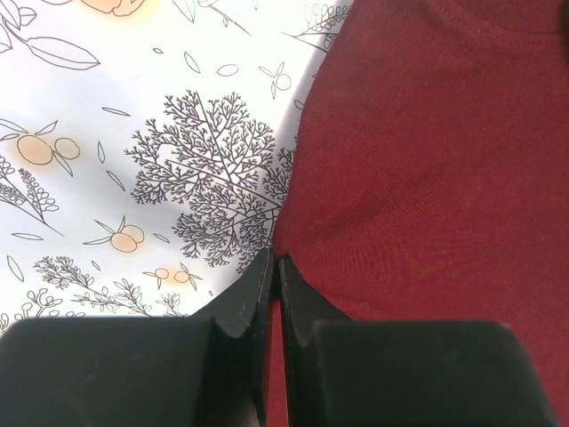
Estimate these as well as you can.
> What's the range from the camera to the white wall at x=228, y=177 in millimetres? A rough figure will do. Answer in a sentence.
This photo doesn't show any white wall.
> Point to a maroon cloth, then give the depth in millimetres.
x=427, y=160, 145 mm
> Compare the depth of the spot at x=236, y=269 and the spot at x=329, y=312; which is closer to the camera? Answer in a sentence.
Of the spot at x=236, y=269 and the spot at x=329, y=312, the shallower in depth is the spot at x=329, y=312.
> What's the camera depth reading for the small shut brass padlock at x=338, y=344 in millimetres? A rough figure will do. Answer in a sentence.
There isn't a small shut brass padlock in this view.
